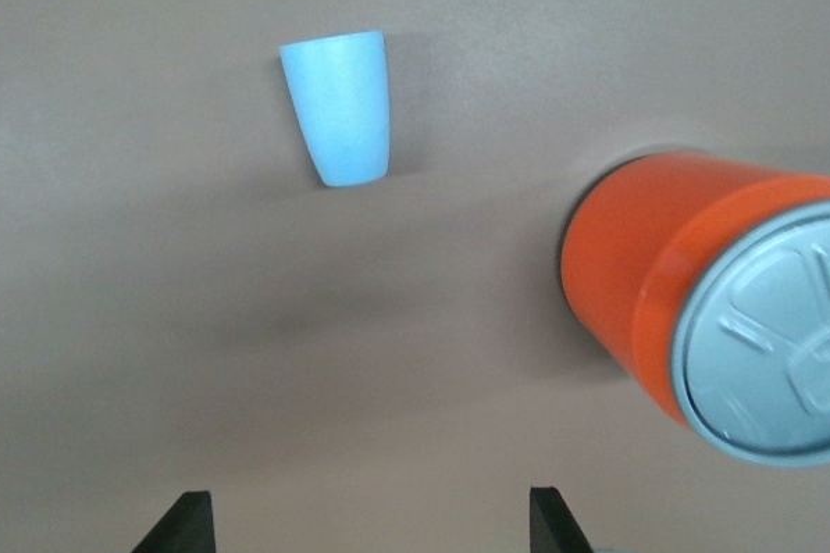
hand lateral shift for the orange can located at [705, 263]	17.6cm to the right.
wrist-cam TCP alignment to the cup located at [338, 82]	3.5cm to the left; 18.4cm up.
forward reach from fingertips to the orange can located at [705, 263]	13.8cm.
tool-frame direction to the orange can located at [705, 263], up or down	Up.
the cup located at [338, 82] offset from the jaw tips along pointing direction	22.6cm.
